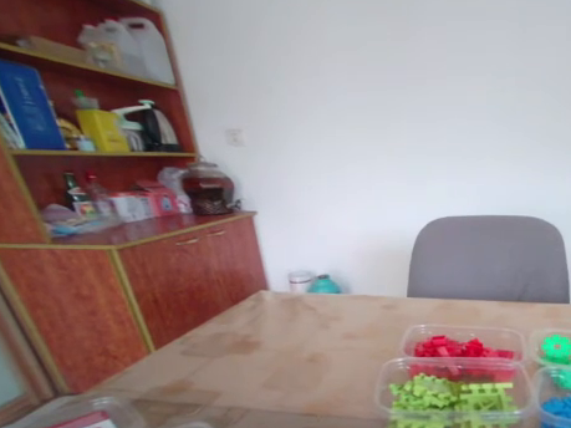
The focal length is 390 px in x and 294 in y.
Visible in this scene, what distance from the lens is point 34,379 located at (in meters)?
1.708

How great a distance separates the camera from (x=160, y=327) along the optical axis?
1.524m

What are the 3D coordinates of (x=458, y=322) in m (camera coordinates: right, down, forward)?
(0.270, 0.233, 0.579)

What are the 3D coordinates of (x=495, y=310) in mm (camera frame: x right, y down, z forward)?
(361, 223, 613)

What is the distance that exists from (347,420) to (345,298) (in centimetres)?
38.5

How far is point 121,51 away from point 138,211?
0.768 meters

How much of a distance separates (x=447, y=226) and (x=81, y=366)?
1487 millimetres

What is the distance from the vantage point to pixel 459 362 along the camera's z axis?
41.0cm

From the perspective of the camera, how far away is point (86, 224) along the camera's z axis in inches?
69.25

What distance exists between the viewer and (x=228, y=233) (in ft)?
6.365

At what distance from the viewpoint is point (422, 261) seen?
38.27 inches

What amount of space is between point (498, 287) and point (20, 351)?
1641mm

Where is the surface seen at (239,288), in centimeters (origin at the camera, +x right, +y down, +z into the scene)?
(-20.2, 45.0, 193.0)

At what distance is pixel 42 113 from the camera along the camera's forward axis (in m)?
1.590

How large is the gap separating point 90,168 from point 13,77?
0.421 metres

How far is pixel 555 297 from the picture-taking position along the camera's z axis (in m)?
0.801

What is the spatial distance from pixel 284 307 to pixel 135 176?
1435 mm

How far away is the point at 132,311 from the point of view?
4.854 feet
